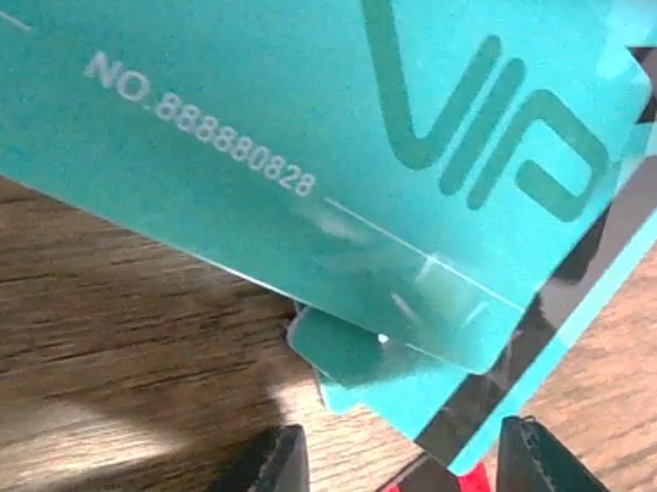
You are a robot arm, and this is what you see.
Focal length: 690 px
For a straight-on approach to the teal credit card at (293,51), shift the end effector 1 centimeter to the left and 6 centimeters up.
